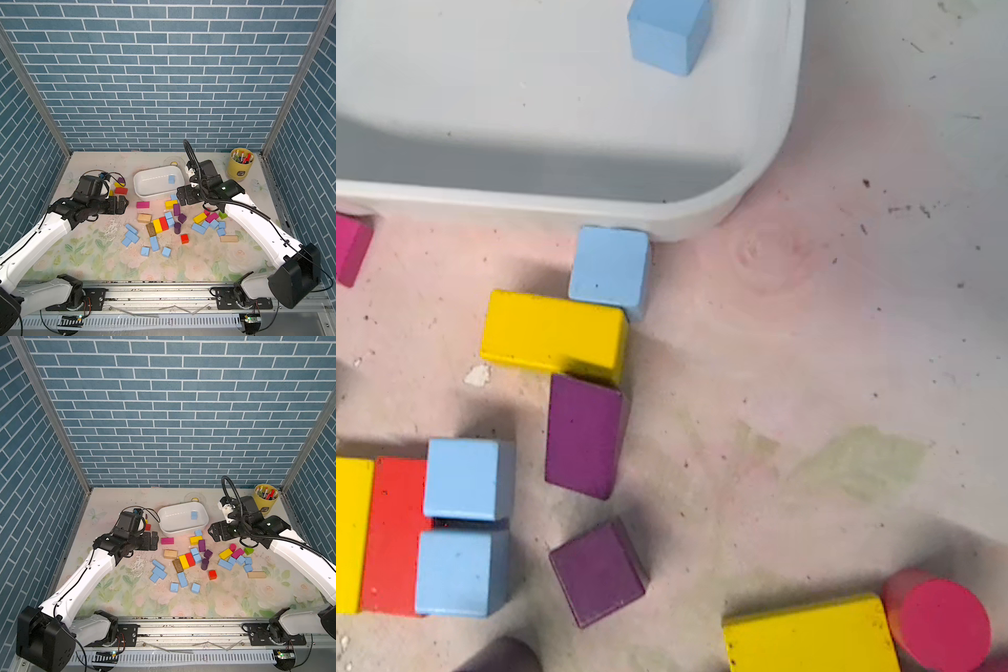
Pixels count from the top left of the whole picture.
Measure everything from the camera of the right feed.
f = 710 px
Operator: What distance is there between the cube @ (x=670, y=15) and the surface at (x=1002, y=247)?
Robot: 6.6 inches
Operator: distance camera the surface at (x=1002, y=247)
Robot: 12.8 inches
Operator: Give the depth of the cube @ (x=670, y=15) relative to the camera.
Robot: 12.2 inches
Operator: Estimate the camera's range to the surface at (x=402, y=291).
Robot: 12.7 inches
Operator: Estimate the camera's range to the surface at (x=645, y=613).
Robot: 11.8 inches
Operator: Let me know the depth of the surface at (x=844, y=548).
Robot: 12.0 inches
